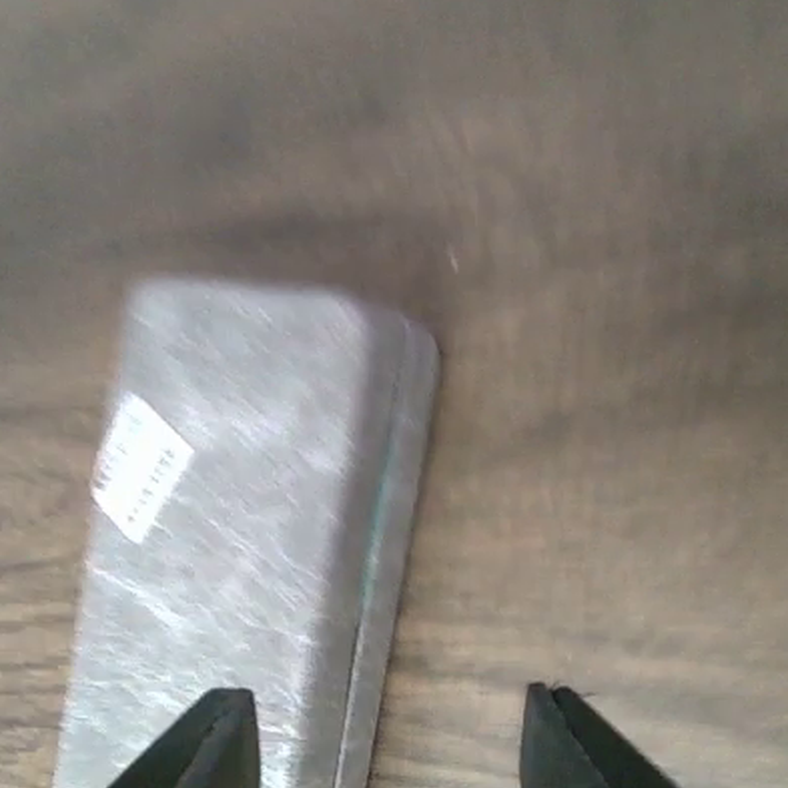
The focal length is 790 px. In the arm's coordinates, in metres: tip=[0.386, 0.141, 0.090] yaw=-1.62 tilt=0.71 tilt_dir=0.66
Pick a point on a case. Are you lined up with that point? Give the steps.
Case: at (239, 552)
Spot straight below the gripper: (565, 646)
Error right in the picture: about -0.056 m
Error up in the picture: about 0.019 m
Picture right, in the arm's axes = (cos(yaw), sin(yaw)) = (cos(-1.62), sin(-1.62)) = (-0.049, -0.999)
Picture up, in the arm's axes = (-sin(yaw), cos(yaw)) = (0.999, -0.049)
Move = error right * picture right + error up * picture up = -0.056 * (-0.049, -0.999) + 0.019 * (0.999, -0.049) = (0.022, 0.055) m
Target = tip + move = (0.386, 0.141) + (0.022, 0.055) = (0.408, 0.196) m
Distance to move = sqrt(0.022^2 + 0.055^2) = 0.059 m
Lined up (within 0.02 m)? 0.059 >= 0.02, so no
